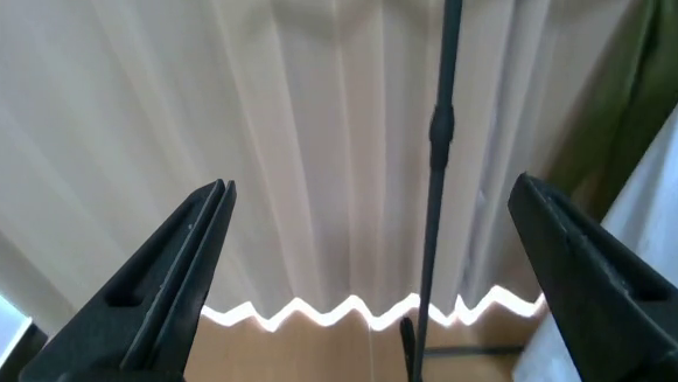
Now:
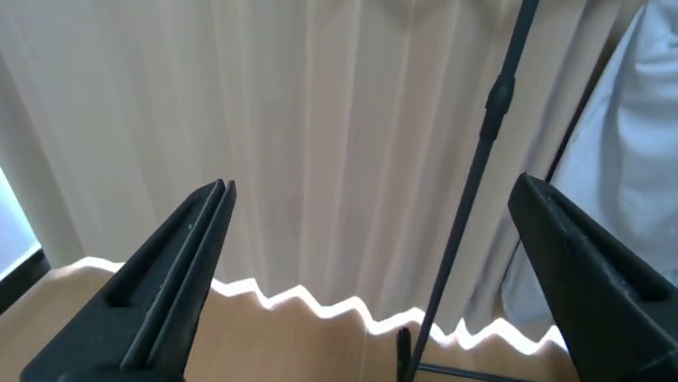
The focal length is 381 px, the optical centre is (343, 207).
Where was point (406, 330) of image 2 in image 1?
[407, 319]
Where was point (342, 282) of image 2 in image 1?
[336, 287]
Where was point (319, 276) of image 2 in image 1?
[312, 286]
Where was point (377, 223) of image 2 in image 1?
[355, 230]
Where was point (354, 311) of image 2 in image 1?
[354, 311]
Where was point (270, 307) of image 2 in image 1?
[272, 328]
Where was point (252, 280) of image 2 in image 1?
[248, 304]
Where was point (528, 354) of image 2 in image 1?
[528, 316]
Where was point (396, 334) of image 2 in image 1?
[398, 326]
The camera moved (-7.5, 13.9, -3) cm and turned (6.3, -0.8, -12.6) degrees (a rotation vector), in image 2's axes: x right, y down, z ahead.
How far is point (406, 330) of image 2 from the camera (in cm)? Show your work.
Match in image 1: (407, 319)
Lens distortion: small
Without the rotation = (407, 319) rotated by (-6.3, 0.8, 12.6) degrees = (383, 379)
Disparity in y = 379 - 330 = 49 px
Pixels from centre = 379 - 207 = 172 px
Depth = (focal length * move down - pixels from centre * move ahead) / disparity = (381 * 13.9 - 172 * (-3)) / 49 = (5295.9 - (-516)) / 49 = 5811.9 / 49 = 118.6 cm
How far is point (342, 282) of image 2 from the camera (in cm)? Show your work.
Match in image 1: (336, 287)
Lens distortion: small
Without the rotation = (336, 287) rotated by (-6.3, 0.8, 12.6) degrees = (319, 329)
Disparity in y = 329 - 282 = 47 px
Pixels from centre = 329 - 207 = 122 px
Depth = (focal length * move down - pixels from centre * move ahead) / disparity = (381 * 13.9 - 122 * (-3)) / 47 = (5295.9 - (-366)) / 47 = 5661.9 / 47 = 120.5 cm
